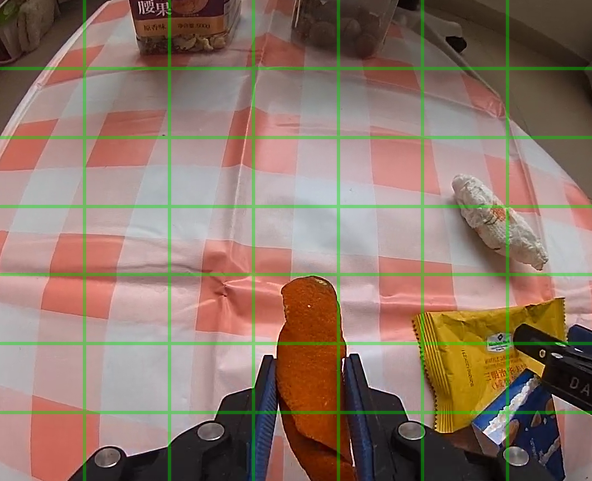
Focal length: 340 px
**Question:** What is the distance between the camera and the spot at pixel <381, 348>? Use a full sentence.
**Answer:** Relative to the camera, the spot at pixel <381, 348> sits at a depth of 19.4 centimeters.

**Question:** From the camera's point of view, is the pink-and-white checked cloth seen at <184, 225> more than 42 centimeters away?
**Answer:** No.

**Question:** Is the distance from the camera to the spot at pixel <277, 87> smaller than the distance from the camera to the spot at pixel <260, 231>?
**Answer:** No.

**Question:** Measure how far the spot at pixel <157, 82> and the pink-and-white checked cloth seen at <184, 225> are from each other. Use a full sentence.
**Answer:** The direct distance between the spot at pixel <157, 82> and the pink-and-white checked cloth seen at <184, 225> works out to 15.4 centimeters.

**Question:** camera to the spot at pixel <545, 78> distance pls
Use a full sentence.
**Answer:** The depth of the spot at pixel <545, 78> is 88.7 centimeters.

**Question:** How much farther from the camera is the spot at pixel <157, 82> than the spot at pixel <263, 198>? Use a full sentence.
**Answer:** The depth offset of the spot at pixel <157, 82> relative to the spot at pixel <263, 198> is 4.1 centimeters.

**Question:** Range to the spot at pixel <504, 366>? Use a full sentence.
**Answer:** From the viewpoint of this photo, the spot at pixel <504, 366> is 18.5 centimeters away.

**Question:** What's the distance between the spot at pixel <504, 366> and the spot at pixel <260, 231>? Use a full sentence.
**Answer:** Between the spot at pixel <504, 366> and the spot at pixel <260, 231>, the distance is 18.4 centimeters.

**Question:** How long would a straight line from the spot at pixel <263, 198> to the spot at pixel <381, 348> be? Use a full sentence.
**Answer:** The distance separating the spot at pixel <263, 198> and the spot at pixel <381, 348> is roughly 12.1 centimeters.

